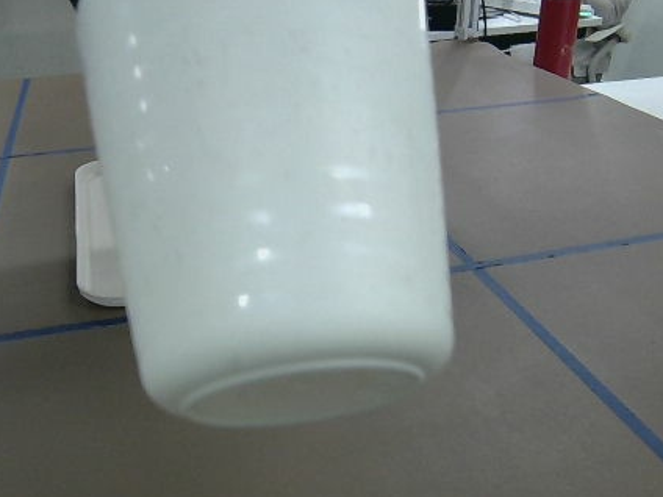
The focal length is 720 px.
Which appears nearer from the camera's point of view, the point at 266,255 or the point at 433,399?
the point at 266,255

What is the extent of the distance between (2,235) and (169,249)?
0.596m

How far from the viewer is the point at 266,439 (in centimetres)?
41.1

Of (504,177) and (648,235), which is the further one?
(504,177)

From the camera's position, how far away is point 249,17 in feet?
0.401

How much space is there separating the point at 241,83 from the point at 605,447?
359mm

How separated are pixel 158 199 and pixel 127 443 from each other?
0.320 metres

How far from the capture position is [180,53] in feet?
0.404

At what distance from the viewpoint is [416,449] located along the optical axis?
406mm

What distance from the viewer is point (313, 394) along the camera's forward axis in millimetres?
135

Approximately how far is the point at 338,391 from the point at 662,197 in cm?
66.8

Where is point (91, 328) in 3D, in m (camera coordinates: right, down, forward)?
(-0.173, 0.058, 0.513)

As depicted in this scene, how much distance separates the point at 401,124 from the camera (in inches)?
5.23

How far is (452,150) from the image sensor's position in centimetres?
84.3

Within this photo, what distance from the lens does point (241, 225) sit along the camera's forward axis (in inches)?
4.66

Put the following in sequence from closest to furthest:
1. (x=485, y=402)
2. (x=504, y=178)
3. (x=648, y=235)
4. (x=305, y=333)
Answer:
(x=305, y=333) < (x=485, y=402) < (x=648, y=235) < (x=504, y=178)

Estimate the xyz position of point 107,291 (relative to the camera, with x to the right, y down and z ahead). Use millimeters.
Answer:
(-175, 34, 556)

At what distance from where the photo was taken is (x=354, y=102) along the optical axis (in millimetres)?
126

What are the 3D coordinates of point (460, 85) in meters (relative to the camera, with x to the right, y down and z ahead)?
(0.191, -0.243, 1.094)

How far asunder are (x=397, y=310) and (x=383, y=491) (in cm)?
28.0

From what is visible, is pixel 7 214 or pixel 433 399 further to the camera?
pixel 7 214

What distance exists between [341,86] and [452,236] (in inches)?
20.88

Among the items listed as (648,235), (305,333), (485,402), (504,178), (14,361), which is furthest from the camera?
(504,178)
